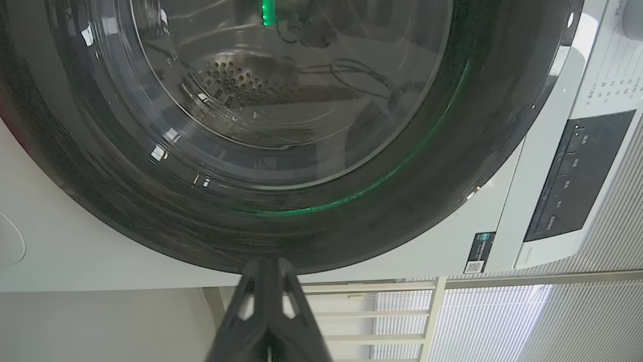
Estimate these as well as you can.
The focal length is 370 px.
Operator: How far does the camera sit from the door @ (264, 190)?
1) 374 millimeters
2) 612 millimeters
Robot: 1
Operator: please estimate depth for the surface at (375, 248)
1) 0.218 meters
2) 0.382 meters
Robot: 2
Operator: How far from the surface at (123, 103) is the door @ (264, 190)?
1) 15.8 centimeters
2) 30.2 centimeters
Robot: 1
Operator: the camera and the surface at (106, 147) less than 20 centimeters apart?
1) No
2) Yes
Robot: 1
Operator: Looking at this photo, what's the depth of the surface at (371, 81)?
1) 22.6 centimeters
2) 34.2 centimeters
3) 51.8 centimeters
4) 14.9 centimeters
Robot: 2
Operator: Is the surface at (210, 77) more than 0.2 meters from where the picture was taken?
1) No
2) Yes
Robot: 2
